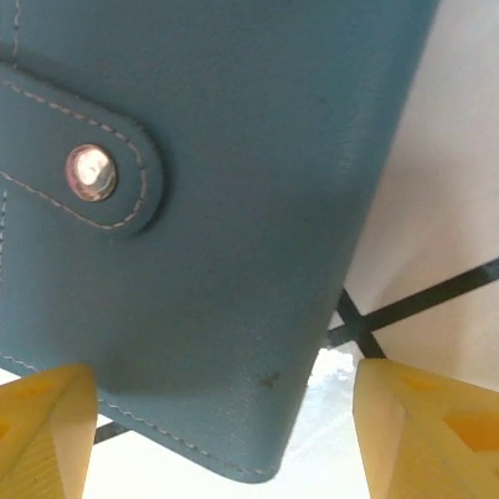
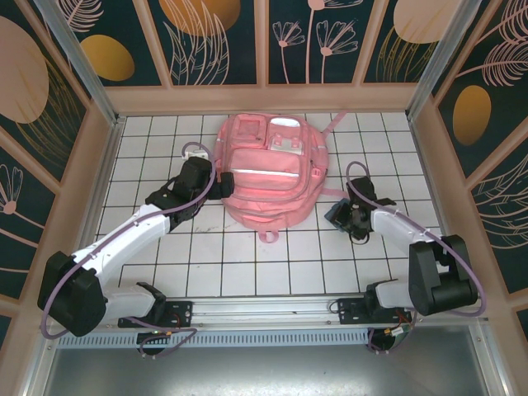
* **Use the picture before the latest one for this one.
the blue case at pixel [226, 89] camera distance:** 7.3 centimetres
